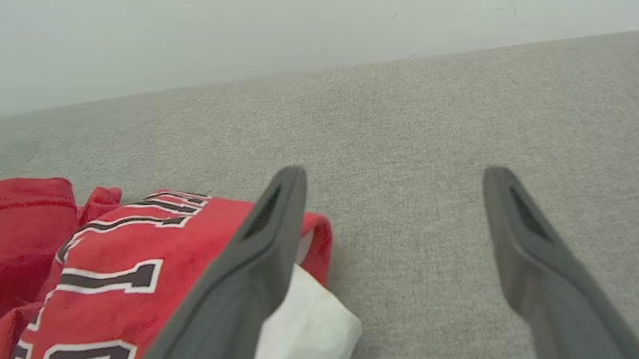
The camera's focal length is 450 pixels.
Input: The spot at pixel x=69, y=264 is how far from the garment at x=106, y=287?
Output: 2.1 centimetres.
Input: Could you estimate how far the spot at pixel x=192, y=112 is from the camera?
Output: 43.4 centimetres.
Input: Camera distance of the garment at x=106, y=287?
Output: 18.0 centimetres.
Input: In this picture, how far from the camera is the spot at pixel x=69, y=264?
Output: 18.9 centimetres.
Input: how far away is the spot at pixel x=27, y=327 from the camera in this shot
Output: 18.8 centimetres.
Input: Which is more close to camera, the spot at pixel x=461, y=181 or the spot at pixel x=430, y=63?
Output: The spot at pixel x=461, y=181.
Input: What's the camera depth reading for the spot at pixel x=94, y=119?
Output: 46.8 centimetres.
Input: How far apart are the spot at pixel x=430, y=63 and the spot at pixel x=254, y=84 in real space, point to point?
Output: 18.0 centimetres.
